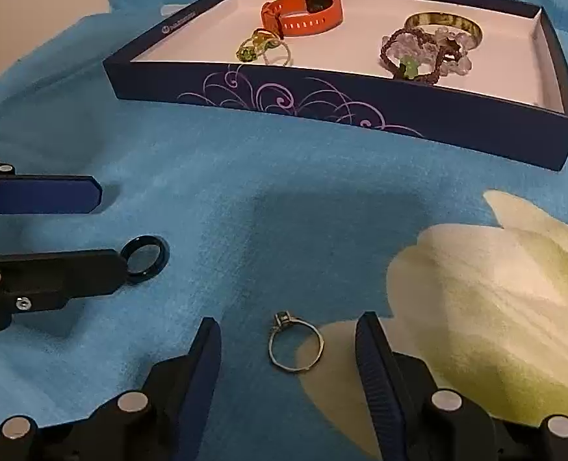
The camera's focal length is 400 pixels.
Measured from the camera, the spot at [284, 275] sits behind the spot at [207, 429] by 3.6 cm.
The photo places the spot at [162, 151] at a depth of 21.5 cm.
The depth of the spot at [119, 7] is 52.2 cm.
